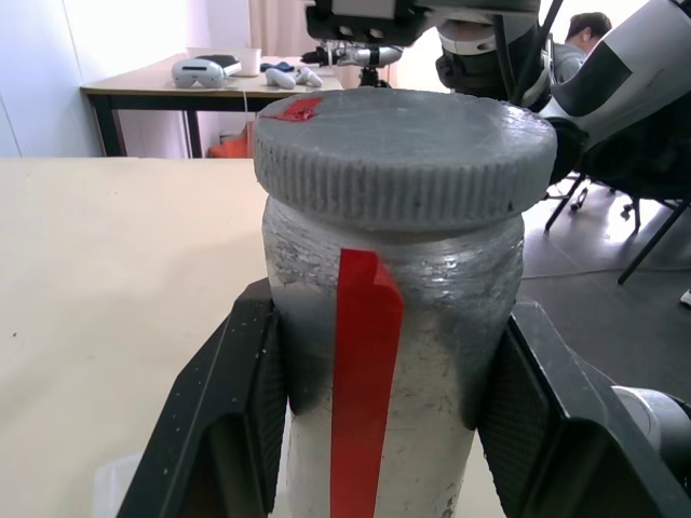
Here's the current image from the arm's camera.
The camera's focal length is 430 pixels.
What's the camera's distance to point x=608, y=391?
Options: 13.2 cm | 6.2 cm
6.2 cm

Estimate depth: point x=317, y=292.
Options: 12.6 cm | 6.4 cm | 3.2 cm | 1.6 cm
6.4 cm

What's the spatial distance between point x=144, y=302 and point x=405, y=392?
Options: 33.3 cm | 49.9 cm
33.3 cm

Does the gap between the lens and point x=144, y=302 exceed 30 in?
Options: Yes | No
No

